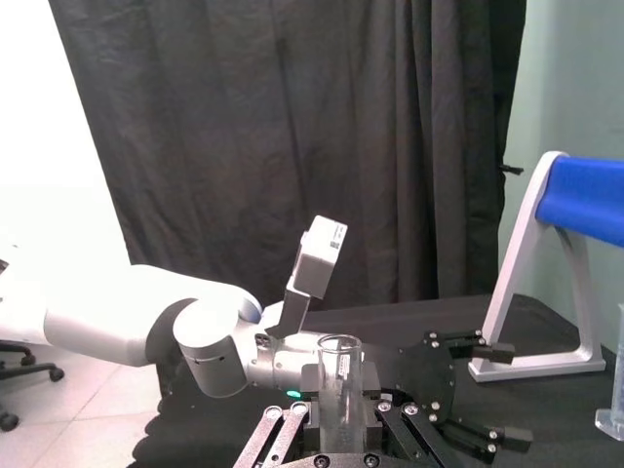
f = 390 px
[INFO] the tube at (338, 385) vs the spot at pixel (528, 286) farther: the spot at pixel (528, 286)
[INFO] distance camera to the spot at pixel (82, 299): 38.2 cm
[INFO] farthest of the spot at pixel (85, 233) and the spot at pixel (182, 175): the spot at pixel (85, 233)
[INFO] additional distance the spot at pixel (61, 152) beyond the spot at pixel (59, 27): 41.7 cm
[INFO] est. distance the spot at pixel (59, 27) to the tube at (338, 385): 141.5 cm
[INFO] the spot at pixel (393, 223) z-depth: 106.8 cm
[INFO] spatial distance the spot at pixel (82, 299) to the spot at pixel (182, 175): 88.7 cm
